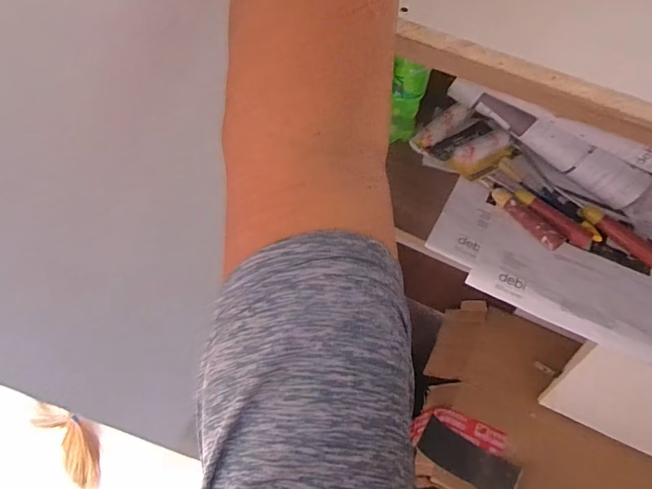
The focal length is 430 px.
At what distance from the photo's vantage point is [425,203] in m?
0.657

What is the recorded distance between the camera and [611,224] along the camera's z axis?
63.3 centimetres

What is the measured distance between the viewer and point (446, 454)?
1061 mm

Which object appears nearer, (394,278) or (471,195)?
(394,278)

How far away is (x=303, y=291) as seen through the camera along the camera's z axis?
16.1 centimetres

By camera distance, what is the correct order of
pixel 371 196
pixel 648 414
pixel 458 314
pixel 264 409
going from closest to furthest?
pixel 264 409, pixel 371 196, pixel 648 414, pixel 458 314

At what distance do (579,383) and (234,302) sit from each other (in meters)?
1.163

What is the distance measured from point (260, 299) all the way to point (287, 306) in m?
0.011

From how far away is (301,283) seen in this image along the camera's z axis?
0.529ft

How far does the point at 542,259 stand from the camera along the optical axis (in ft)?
2.008

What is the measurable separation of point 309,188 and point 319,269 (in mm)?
33

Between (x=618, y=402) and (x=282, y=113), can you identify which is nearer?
(x=282, y=113)

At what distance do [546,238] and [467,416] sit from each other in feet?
2.165

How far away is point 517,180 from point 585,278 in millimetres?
177

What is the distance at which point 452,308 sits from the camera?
1.346m

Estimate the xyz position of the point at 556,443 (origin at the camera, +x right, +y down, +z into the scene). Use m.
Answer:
(0.582, 0.503, 1.077)

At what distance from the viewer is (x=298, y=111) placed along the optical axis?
6.72 inches

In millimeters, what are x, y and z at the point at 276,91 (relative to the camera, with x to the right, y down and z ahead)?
(-20, -61, 169)

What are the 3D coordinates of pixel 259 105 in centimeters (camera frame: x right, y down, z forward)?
(-2.7, -5.6, 17.1)

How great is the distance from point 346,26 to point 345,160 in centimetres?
5.5

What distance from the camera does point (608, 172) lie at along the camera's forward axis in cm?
63.3

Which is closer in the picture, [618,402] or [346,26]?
[346,26]

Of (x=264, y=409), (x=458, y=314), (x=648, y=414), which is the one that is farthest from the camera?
(x=458, y=314)
